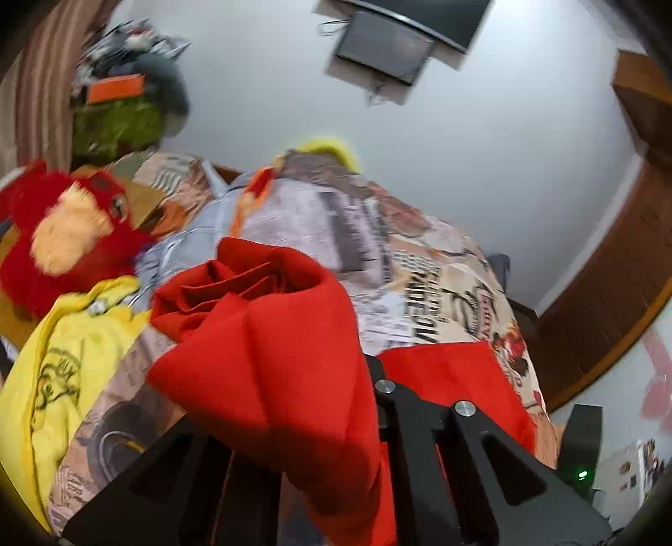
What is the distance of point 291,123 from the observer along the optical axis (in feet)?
3.68

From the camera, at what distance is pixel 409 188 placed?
4.256ft

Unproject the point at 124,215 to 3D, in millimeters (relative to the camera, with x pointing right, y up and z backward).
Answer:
(-368, 96, -327)

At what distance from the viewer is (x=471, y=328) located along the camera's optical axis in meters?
0.46

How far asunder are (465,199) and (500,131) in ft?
1.50

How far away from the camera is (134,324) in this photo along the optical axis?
0.24 m

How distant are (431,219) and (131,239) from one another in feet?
2.30

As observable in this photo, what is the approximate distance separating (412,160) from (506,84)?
0.73 m

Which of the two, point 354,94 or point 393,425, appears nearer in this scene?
point 393,425

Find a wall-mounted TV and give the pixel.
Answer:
[442, 15]

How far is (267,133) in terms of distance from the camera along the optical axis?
3.785ft

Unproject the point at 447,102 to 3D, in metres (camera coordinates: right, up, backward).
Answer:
(0.542, 0.826, -0.986)

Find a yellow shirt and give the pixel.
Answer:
(55, 370)

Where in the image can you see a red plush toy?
[72,235]

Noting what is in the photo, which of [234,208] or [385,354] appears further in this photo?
[234,208]

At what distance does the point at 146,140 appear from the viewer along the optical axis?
0.96 m

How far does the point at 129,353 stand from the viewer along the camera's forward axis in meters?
0.20

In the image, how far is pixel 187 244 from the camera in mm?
353

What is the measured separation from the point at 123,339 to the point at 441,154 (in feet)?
4.61

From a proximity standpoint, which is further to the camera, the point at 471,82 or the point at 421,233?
the point at 471,82
